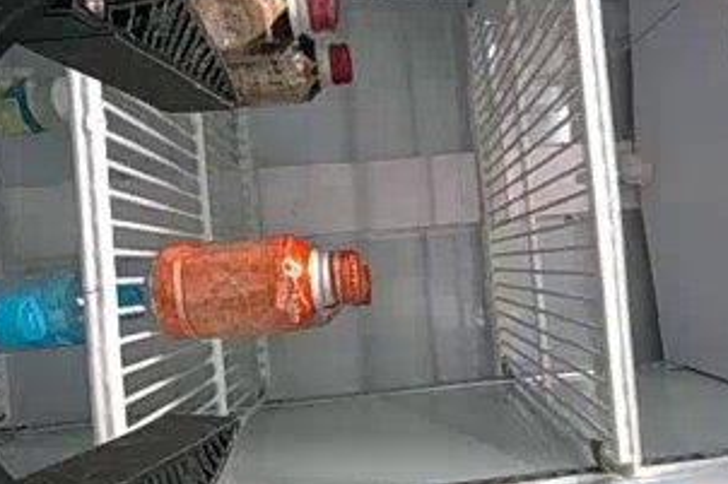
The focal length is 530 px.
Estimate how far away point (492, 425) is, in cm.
45.8
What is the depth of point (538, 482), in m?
0.325
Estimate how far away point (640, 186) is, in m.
0.635
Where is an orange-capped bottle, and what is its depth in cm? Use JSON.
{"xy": [268, 287], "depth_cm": 32.5}
